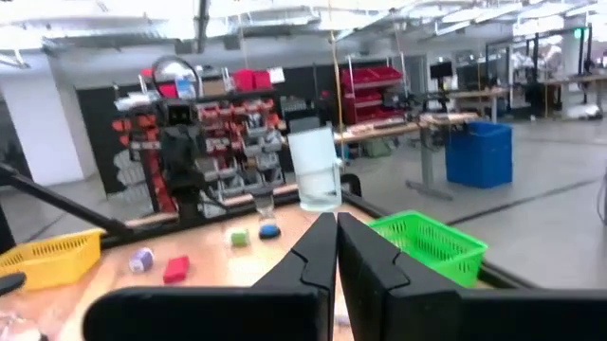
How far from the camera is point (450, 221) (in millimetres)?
2299

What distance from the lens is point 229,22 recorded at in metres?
4.107

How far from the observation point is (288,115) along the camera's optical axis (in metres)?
2.460

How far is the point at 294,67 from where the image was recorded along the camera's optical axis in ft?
12.785

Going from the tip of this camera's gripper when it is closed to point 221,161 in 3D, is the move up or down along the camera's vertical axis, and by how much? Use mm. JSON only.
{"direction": "up", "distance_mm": 98}

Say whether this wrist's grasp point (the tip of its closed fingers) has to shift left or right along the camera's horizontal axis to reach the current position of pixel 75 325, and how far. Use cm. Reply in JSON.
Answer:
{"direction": "left", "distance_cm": 33.3}

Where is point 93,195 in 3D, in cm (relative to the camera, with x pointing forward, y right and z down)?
(367.2, -256.5, 28.6)

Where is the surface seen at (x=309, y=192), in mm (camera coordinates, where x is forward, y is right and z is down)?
(727, 9, 49)

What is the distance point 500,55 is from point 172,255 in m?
5.693

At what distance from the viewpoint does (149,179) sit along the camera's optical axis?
2550 mm

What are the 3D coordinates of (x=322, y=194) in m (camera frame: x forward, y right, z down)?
(0.717, 0.040, 0.053)

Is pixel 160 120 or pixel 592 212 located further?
pixel 592 212

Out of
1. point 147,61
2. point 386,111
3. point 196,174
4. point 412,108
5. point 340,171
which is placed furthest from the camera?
point 147,61

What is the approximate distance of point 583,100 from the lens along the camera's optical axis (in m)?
4.547

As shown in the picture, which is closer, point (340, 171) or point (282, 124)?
point (340, 171)

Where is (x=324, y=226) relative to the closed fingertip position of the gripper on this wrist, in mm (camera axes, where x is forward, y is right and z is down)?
(-19, -5, -2)

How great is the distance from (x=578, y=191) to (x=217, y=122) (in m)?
2.925

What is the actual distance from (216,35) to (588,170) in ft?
14.624

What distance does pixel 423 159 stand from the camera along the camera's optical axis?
2.945 metres

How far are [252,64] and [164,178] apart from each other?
3.840m

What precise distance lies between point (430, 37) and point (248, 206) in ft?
15.846

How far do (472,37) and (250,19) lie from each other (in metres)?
3.341

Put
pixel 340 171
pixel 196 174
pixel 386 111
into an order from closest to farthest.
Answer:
pixel 196 174
pixel 340 171
pixel 386 111

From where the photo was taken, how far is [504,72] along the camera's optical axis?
4.819 meters

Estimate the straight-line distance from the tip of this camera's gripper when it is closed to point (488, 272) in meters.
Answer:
0.371

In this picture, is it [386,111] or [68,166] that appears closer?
[386,111]

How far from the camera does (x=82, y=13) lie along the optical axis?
3.579 metres
